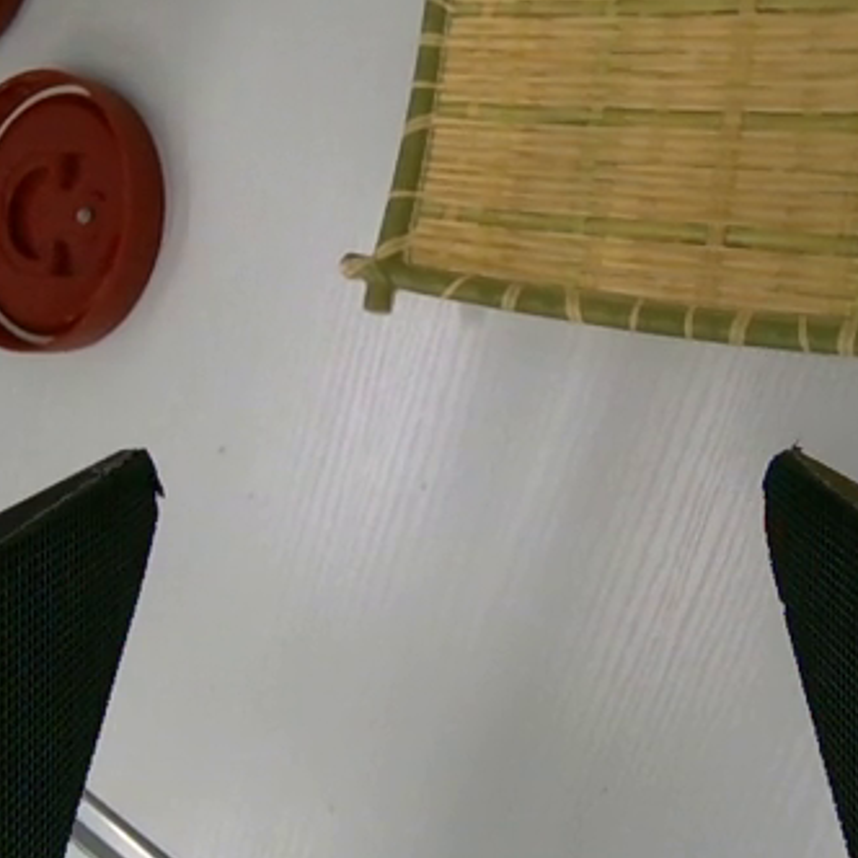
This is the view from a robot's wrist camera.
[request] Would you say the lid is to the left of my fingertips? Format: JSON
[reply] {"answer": true}
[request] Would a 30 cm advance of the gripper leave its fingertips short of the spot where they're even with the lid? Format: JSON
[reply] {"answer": false}
